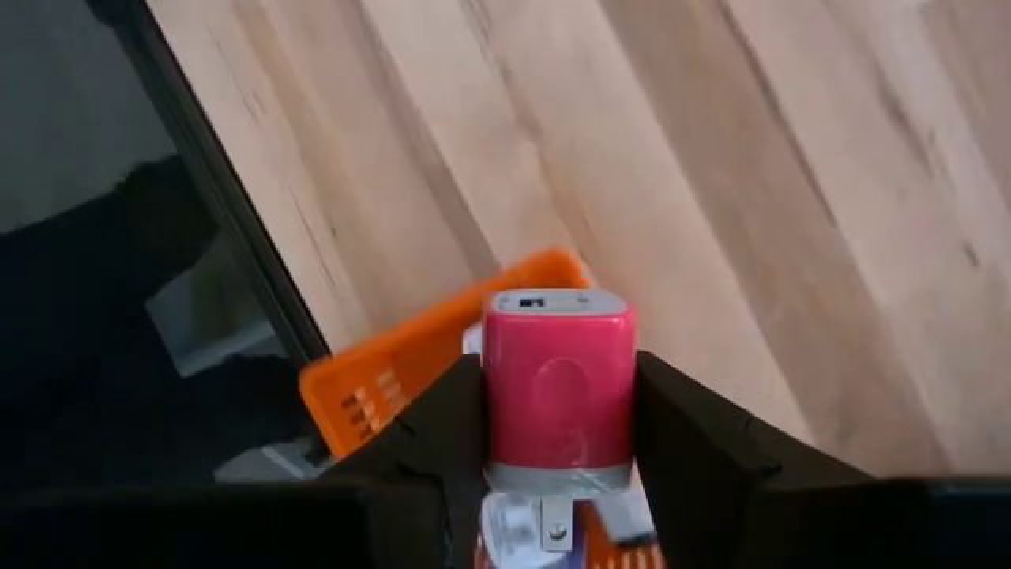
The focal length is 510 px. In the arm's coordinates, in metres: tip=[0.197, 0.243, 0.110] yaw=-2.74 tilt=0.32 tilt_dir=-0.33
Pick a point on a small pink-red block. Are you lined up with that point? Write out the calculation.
Small pink-red block: at (556, 376)
Spot straight below the gripper: (568, 373)
Gap right in the image ≈ 0.001 m
Gap up in the image ≈ 0.006 m
Image right, in the arm's axes = (cos(yaw), sin(yaw)) = (cos(-2.74), sin(-2.74)) = (-0.920, -0.391)
Image up, in the arm's axes = (-sin(yaw), cos(yaw)) = (0.391, -0.920)
Move = gap right × image right + gap up × image up = 0.001 × (-0.920, -0.391) + 0.006 × (0.391, -0.920) = (0.001, -0.006) m
Goal = tip + move = (0.197, 0.243) + (0.001, -0.006) = (0.198, 0.237) m
Distance to move = √(0.001² + (-0.006)²) = 0.006 m
Lined up (within 0.02 m)? 0.006 < 0.02, so yes
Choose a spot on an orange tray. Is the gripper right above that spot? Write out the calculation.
Orange tray: at (414, 367)
Spot straight below the gripper: (568, 373)
Gap right in the image ≈ -0.089 m
Gap up in the image ≈ -0.039 m
Image right, in the arm's axes = (cos(yaw), sin(yaw)) = (cos(-2.74), sin(-2.74)) = (-0.920, -0.391)
Image up, in the arm's axes = (-sin(yaw), cos(yaw)) = (0.391, -0.920)
Move = gap right × image right + gap up × image up = -0.089 × (-0.920, -0.391) + (-0.039) × (0.391, -0.920) = (0.067, 0.071) m
Goal = tip + move = (0.197, 0.243) + (0.067, 0.071) = (0.264, 0.314) m
Distance to move = √(0.067² + 0.071²) = 0.098 m
Lined up (within 0.02 m)? 0.098 ≥ 0.02, so no
